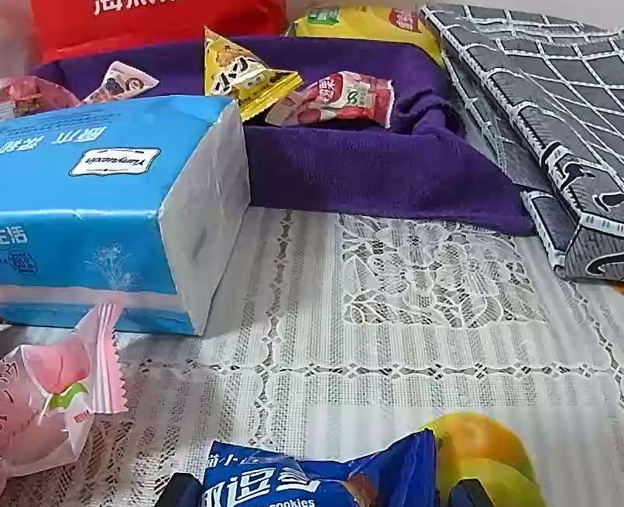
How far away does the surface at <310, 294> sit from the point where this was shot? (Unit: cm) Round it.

17 cm

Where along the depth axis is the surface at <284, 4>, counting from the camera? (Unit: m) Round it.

0.43 m

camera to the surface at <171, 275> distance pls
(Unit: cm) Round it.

13 cm

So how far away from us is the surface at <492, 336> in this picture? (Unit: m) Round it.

0.16 m

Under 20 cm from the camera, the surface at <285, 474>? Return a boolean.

true

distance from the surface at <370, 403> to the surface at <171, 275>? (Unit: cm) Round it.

7 cm

